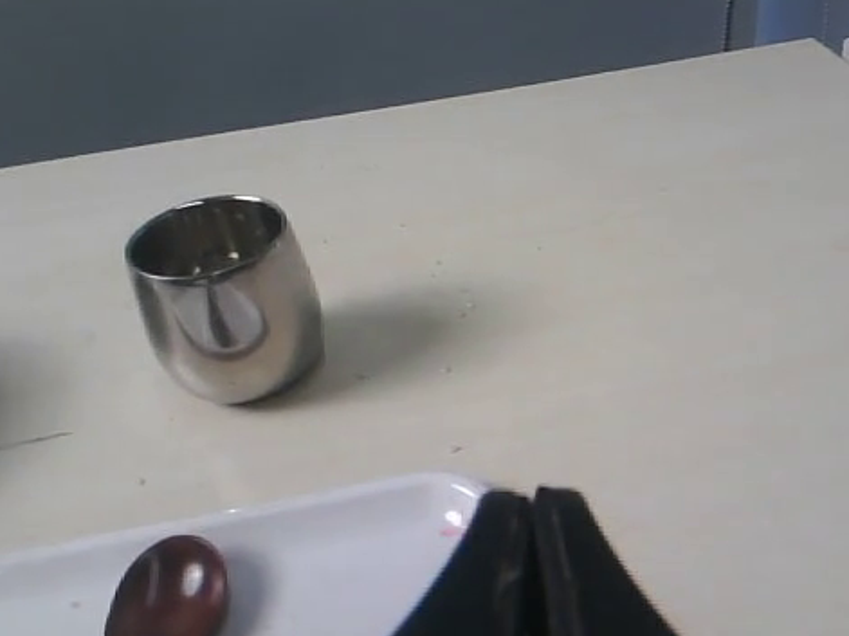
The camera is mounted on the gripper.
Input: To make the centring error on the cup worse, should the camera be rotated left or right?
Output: right
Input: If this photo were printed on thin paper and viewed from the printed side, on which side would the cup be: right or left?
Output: left
